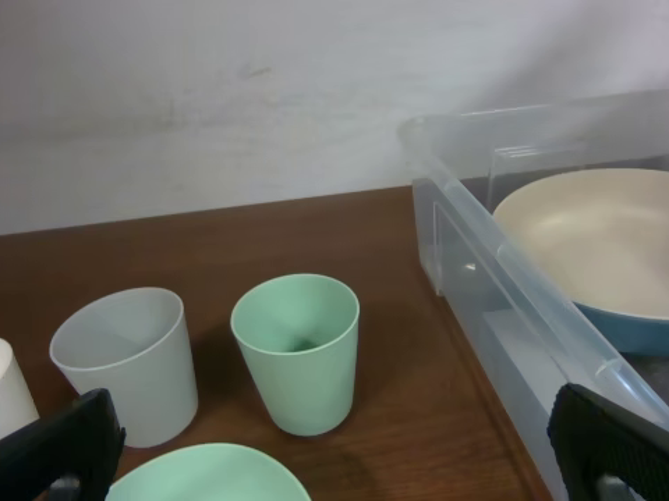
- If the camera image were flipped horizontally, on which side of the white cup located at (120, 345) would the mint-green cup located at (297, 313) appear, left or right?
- left
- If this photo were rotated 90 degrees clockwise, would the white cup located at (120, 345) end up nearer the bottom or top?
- top
